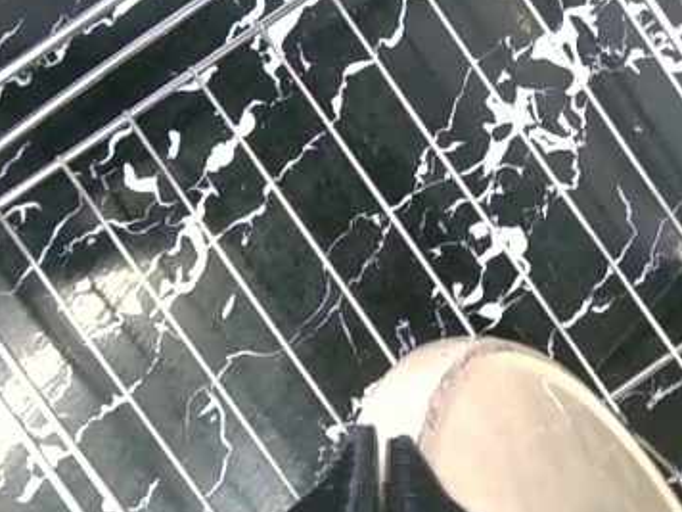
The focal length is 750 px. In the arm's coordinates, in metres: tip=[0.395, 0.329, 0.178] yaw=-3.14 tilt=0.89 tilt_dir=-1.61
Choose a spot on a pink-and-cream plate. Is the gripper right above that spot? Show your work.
Pink-and-cream plate: pixel (571, 476)
Spot straight below the gripper: (377, 449)
Offset right in the image ≈ 0.057 m
Offset up in the image ≈ -0.015 m
Image right, in the arm's axes = (cos(yaw), sin(yaw)) = (cos(-3.14), sin(-3.14)) = (-1.000, -0.002)
Image up, in the arm's axes = (-sin(yaw), cos(yaw)) = (0.002, -1.000)
Move = offset right * image right + offset up * image up = 0.057 * (-1.000, -0.002) + (-0.015) * (0.002, -1.000) = (-0.057, 0.015) m
Goal = tip + move = (0.395, 0.329) + (-0.057, 0.015) = (0.338, 0.344) m
Distance to move = sqrt((-0.057)^2 + 0.015^2) = 0.059 m
Lined up (within 0.02 m)? 0.059 >= 0.02, so no
